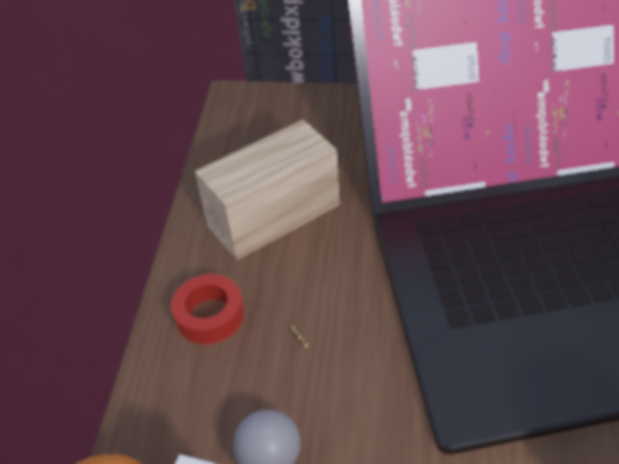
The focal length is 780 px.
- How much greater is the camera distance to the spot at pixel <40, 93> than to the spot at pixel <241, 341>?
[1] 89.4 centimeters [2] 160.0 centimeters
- 2
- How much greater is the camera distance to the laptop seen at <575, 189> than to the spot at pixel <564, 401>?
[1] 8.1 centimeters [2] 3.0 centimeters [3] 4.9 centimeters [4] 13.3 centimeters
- 4
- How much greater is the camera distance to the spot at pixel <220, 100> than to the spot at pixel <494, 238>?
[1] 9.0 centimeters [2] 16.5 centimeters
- 2
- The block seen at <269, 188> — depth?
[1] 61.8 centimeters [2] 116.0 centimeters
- 1
